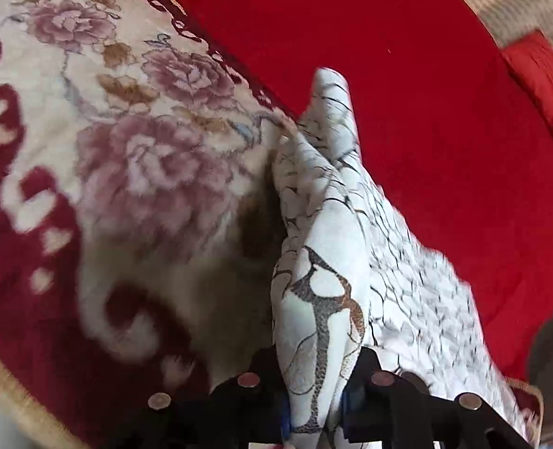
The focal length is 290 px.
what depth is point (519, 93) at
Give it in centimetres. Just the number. 46
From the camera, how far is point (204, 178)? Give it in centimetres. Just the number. 25
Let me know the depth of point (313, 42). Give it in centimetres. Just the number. 46
